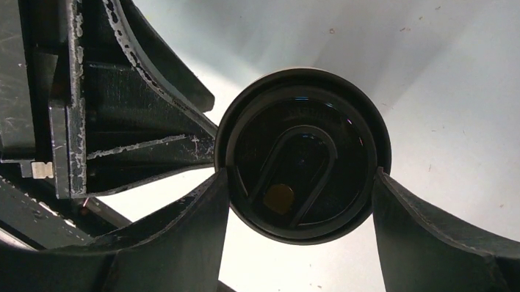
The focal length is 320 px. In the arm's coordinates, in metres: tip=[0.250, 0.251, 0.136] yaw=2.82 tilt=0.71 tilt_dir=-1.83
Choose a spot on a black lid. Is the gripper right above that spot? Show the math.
Black lid: at (302, 144)
Going straight down, the gripper lands at: (301, 179)
Gap right in the picture ≈ 0.000 m
Gap up in the picture ≈ 0.018 m
Picture right, in the arm's axes = (cos(yaw), sin(yaw)) = (cos(2.82), sin(2.82)) = (-0.949, 0.316)
Picture up, in the arm's axes = (-sin(yaw), cos(yaw)) = (-0.316, -0.949)
Move = gap right × picture right + gap up × picture up = 0.000 × (-0.949, 0.316) + 0.018 × (-0.316, -0.949) = (-0.006, -0.017) m
Goal = tip + move = (0.250, 0.251) + (-0.006, -0.017) = (0.244, 0.234) m
Distance to move = √((-0.006)² + (-0.017)²) = 0.018 m
Lined up (within 0.02 m)? 0.018 < 0.02, so yes
